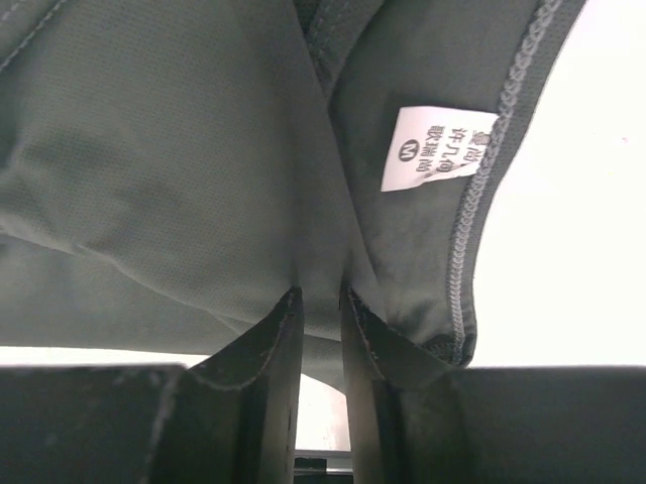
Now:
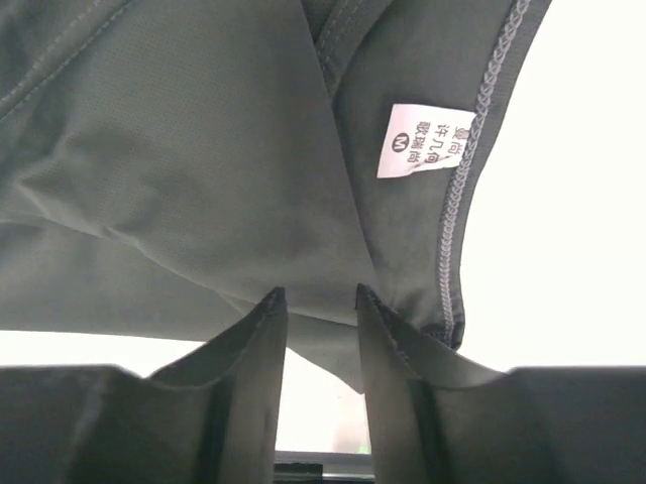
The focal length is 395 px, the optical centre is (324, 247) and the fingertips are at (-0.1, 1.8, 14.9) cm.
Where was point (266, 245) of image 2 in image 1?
[258, 261]
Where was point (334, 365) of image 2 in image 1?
[335, 381]
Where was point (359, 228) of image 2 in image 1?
[361, 240]
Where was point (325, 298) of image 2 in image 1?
[324, 314]
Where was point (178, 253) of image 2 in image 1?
[160, 271]
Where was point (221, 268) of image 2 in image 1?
[209, 287]
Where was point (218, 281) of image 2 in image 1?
[207, 300]
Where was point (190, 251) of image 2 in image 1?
[173, 269]
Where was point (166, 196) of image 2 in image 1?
[141, 210]
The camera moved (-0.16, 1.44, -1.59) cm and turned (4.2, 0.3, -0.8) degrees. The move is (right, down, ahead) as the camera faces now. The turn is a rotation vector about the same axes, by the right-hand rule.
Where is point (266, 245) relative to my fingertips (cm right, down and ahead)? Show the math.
In image 1: (258, 261)
Lens distortion: small
With the camera's turn undone = (258, 261) rotated by (-4.2, -0.3, 0.8) degrees = (255, 289)
Parallax in y = 289 - 245 = 44 px
Pixels from centre = 289 - 247 = 42 px
Depth = (focal length · move down - pixels from centre · move ahead) / parallax = (395 · 1.44 - 42 · (-1.59)) / 44 = (568.8 - (-66.78)) / 44 = 635.58 / 44 = 14.4 cm
Right of the camera = (x - centre x) · depth / focal length = (266 - 324) · 14.4 / 395 = -2.1 cm
Down from the camera = (y - centre y) · depth / focal length = (245 - 247) · 14.4 / 395 = -0.1 cm
Offset = (right, down, depth) - fingertips = (-2.1, -0.1, 14.4) - (-0.1, 1.8, 14.9) = (-2.0, -1.9, -0.5) cm
Is that point where the fingertips would close? maybe
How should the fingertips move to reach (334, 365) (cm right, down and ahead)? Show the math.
In image 1: (335, 381)
Lens distortion: small
With the camera's turn undone = (335, 381) rotated by (-4.2, -0.3, 0.8) degrees = (331, 414)
Parallax in y = 414 - 365 = 49 px
Pixels from centre = 414 - 247 = 167 px
Depth = (focal length · move down - pixels from centre · move ahead) / parallax = (395 · 1.44 - 167 · (-1.59)) / 49 = (568.8 - (-265.53)) / 49 = 834.33 / 49 = 17.0 cm
Right of the camera = (x - centre x) · depth / focal length = (334 - 324) · 17.0 / 395 = 0.4 cm
Down from the camera = (y - centre y) · depth / focal length = (365 - 247) · 17.0 / 395 = 5.1 cm
Offset = (right, down, depth) - fingertips = (0.4, 5.1, 17.0) - (-0.1, 1.8, 14.9) = (0.5, 3.3, 2.1) cm
Is that point where the fingertips would close? no
